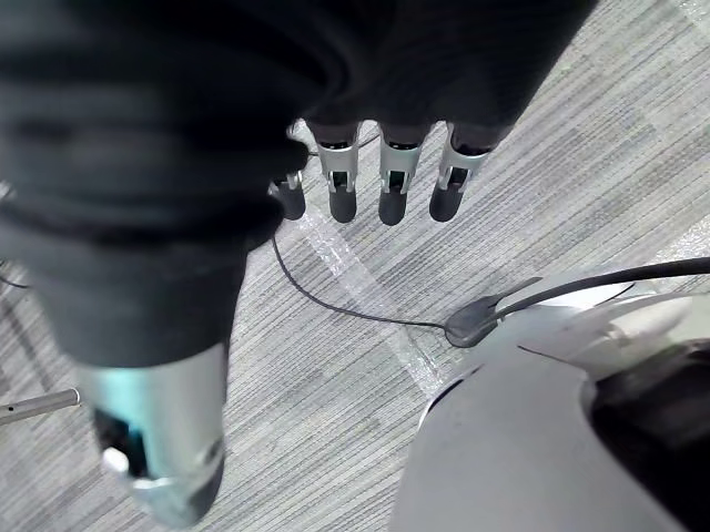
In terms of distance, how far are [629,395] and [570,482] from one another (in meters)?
0.047

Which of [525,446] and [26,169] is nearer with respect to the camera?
[26,169]

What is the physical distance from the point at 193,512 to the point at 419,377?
57.0 cm

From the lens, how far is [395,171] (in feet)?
0.506

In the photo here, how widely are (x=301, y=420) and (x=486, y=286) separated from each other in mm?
432

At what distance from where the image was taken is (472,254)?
1.943 ft

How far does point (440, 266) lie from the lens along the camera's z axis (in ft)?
1.985

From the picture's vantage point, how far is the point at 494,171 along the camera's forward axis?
585mm

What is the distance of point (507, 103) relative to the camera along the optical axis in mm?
85

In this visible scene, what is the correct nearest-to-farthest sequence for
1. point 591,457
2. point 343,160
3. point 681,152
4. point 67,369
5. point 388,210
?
1. point 591,457
2. point 343,160
3. point 388,210
4. point 681,152
5. point 67,369

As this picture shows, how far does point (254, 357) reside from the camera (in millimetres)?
687

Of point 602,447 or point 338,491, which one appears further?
point 338,491

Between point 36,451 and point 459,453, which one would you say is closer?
point 459,453

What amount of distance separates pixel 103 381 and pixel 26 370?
1115 millimetres

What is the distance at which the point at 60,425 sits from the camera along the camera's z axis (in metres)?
0.805

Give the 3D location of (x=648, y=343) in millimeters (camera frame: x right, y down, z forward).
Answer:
(142, 30, 156)

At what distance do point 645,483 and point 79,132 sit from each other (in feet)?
0.503

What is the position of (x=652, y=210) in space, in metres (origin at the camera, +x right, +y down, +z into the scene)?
(0.487, -0.109, 0.526)

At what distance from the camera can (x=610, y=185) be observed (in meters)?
0.543

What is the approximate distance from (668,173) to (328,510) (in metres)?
0.824

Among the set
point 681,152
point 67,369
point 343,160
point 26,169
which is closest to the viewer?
point 26,169

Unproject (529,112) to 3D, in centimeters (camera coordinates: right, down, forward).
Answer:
(31.5, -28.4, 57.2)

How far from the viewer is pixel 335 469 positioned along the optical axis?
2.104ft
